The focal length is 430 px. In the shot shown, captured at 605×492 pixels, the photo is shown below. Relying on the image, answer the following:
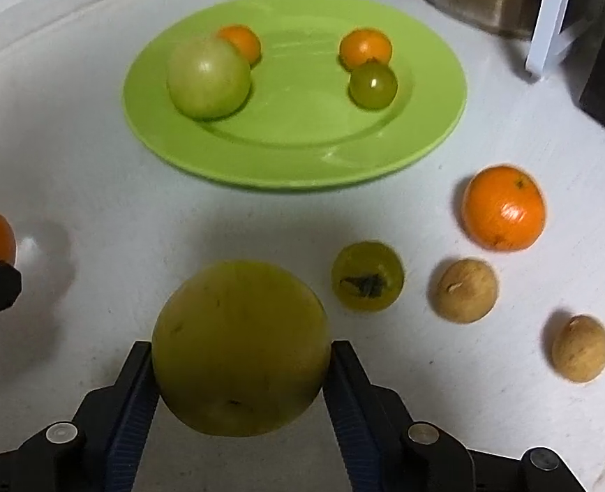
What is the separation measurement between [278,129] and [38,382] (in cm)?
18.3

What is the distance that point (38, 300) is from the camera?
183 mm

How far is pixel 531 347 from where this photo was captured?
0.170 m

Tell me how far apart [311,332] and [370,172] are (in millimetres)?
116

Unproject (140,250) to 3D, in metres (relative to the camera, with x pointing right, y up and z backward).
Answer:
(-0.078, -0.003, -0.199)

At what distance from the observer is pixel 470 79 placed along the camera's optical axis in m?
0.278

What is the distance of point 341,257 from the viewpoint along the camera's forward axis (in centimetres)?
17.3

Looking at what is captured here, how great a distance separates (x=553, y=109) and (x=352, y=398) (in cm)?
27.6

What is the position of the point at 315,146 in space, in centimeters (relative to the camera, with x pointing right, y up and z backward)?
(0.7, 5.3, -22.4)

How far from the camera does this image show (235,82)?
0.738 feet

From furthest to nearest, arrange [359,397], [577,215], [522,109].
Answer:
[522,109] > [577,215] > [359,397]

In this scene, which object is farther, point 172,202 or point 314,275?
point 172,202

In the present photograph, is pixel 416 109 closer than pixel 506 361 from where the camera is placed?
No

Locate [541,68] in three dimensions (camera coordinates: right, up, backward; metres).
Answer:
(0.174, 0.122, -0.253)

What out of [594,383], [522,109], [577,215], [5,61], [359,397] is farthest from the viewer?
[5,61]

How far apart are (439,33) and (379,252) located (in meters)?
0.249

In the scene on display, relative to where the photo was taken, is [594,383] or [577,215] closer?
[594,383]

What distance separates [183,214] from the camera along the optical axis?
0.212 metres

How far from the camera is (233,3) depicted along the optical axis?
30.8 cm

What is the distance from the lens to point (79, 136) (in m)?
0.250

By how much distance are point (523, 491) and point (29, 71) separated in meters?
0.427

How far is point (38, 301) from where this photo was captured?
18.2 cm

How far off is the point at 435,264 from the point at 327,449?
9.5 centimetres
